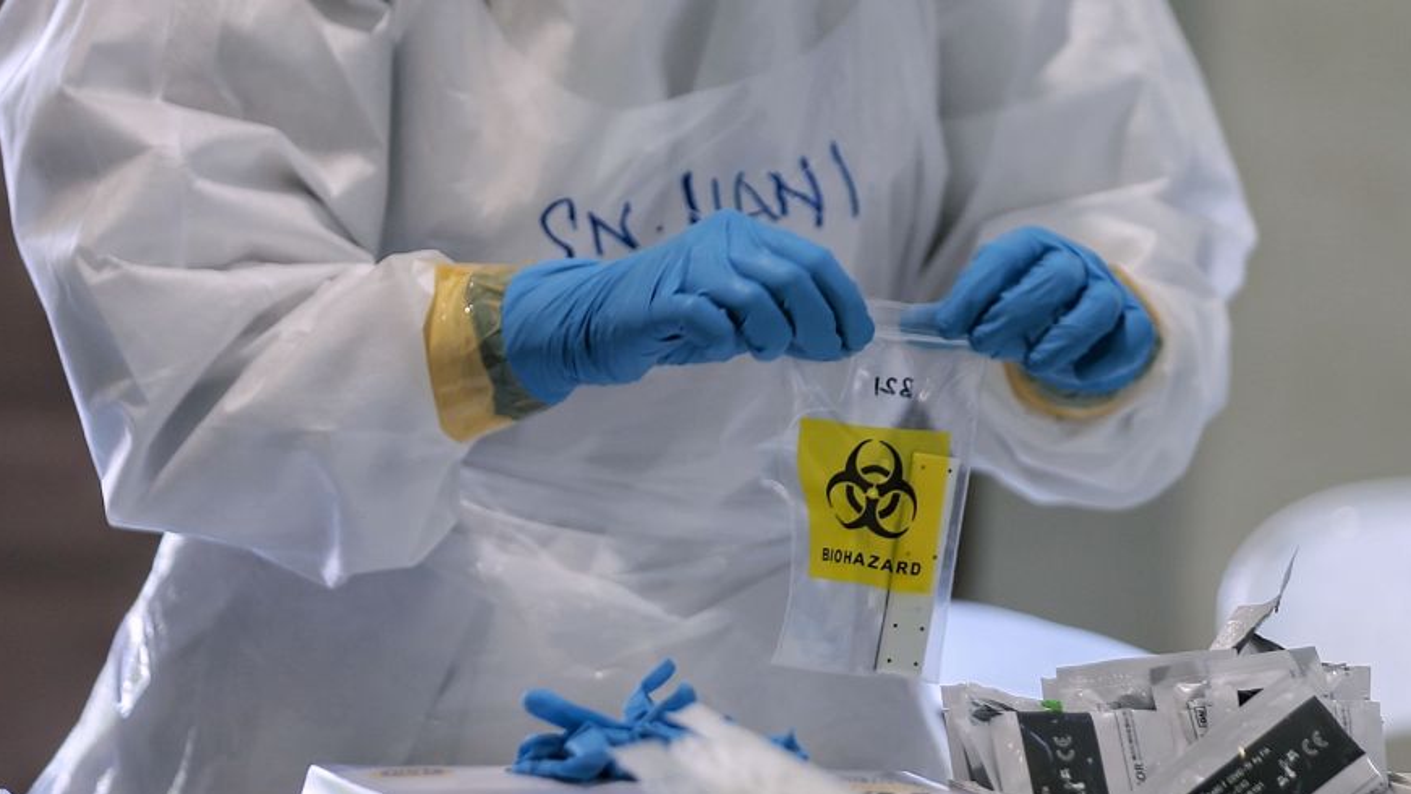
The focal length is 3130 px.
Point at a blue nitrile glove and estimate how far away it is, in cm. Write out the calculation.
Location: (681, 308)
Opposite edges: (503, 331), (856, 286)
Apparent span = √((856 − 503)² + (331 − 286)²) = 356 px
Actual span ≈ 16.6 cm
Depth = focal length × actual span ÷ apparent span = 3130 × 16.6 ÷ 356 = 145.9 cm
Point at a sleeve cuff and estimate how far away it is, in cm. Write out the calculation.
Location: (472, 352)
Opposite edges: (460, 263), (481, 435)
Apparent span = √((481 − 460)² + (435 − 263)²) = 173 px
Actual span ≈ 8.2 cm
Depth = focal length × actual span ÷ apparent span = 3130 × 8.2 ÷ 173 = 148.4 cm
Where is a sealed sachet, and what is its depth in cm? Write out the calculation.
Location: (877, 499)
Opposite edges: (854, 671), (903, 305)
Apparent span = √((903 − 854)² + (671 − 305)²) = 369 px
Actual span ≈ 16.9 cm
Depth = focal length × actual span ÷ apparent span = 3130 × 16.9 ÷ 369 = 143.4 cm
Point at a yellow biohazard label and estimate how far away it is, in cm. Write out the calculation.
Location: (873, 503)
Opposite edges: (848, 425), (904, 592)
Apparent span = √((904 − 848)² + (592 − 425)²) = 176 px
Actual span ≈ 8.0 cm
Depth = focal length × actual span ÷ apparent span = 3130 × 8.0 ÷ 176 = 142.3 cm
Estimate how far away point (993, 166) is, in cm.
179.1
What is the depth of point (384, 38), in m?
1.562
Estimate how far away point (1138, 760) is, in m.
1.219
